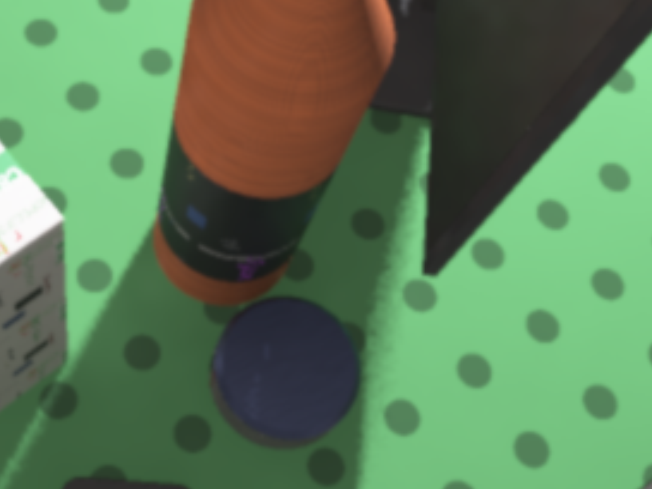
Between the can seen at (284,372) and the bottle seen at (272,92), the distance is 8.5 inches.
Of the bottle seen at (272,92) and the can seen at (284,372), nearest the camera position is the bottle.
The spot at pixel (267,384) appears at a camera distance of 22.7 inches.
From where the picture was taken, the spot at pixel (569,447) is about 25.3 inches away.
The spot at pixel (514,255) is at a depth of 27.0 inches.
